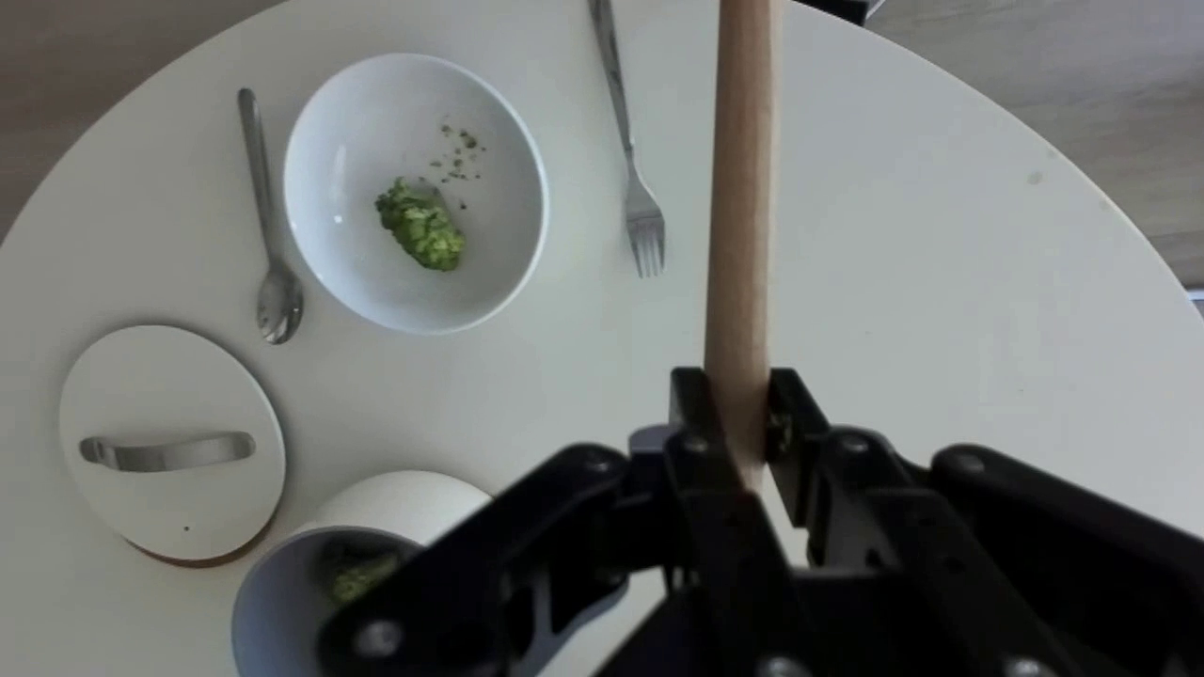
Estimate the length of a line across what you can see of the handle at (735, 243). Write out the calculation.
Real size ≈ 1.3 cm
Opposite edges: (710, 243), (767, 244)
Size in the image = √((767 − 710)² + (244 − 243)²) = 57 px
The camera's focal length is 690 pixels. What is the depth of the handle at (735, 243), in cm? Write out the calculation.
Distance from the camera = focal length × real size / size in the image = 690 × 1.3 / 57 = 15.7 cm
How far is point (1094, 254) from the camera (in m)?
0.441
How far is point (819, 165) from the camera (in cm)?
45.2
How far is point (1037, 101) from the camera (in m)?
1.065
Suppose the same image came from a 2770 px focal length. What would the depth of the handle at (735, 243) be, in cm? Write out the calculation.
Distance from the camera = focal length × real size / size in the image = 2770 × 1.3 / 57 = 63.2 cm
